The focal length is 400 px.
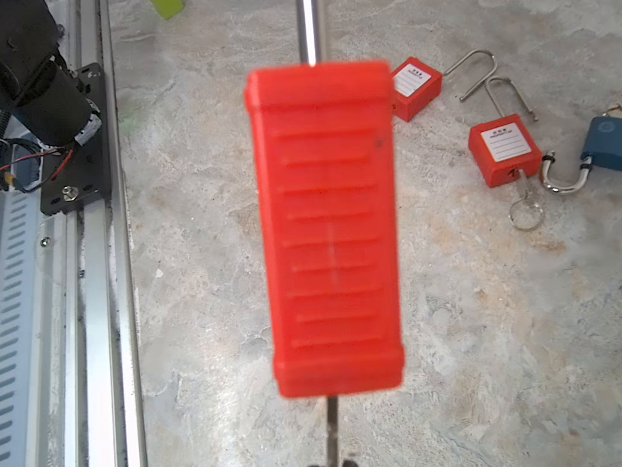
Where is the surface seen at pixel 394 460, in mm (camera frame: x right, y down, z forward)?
(52, 132, 236)

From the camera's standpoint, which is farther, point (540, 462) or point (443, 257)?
point (443, 257)

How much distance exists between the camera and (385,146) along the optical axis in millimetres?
63

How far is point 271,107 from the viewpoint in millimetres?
62

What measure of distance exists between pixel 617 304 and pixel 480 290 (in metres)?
0.084

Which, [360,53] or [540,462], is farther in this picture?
[360,53]

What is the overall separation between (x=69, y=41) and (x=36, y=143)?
203mm

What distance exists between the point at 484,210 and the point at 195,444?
0.265m

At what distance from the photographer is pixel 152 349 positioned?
1.026ft

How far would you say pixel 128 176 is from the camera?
41.5 cm

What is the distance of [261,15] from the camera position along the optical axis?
498 millimetres

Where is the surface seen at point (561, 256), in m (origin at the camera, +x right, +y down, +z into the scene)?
(0.177, 0.016, 0.274)

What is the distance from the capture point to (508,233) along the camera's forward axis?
11.45 inches

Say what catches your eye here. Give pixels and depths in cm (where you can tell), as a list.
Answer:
- blue padlock [613, 142]: 29.1 cm
- key [331, 433]

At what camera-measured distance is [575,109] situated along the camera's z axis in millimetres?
331

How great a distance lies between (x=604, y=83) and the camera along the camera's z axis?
1.105ft

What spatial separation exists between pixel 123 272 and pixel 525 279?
12.89 inches
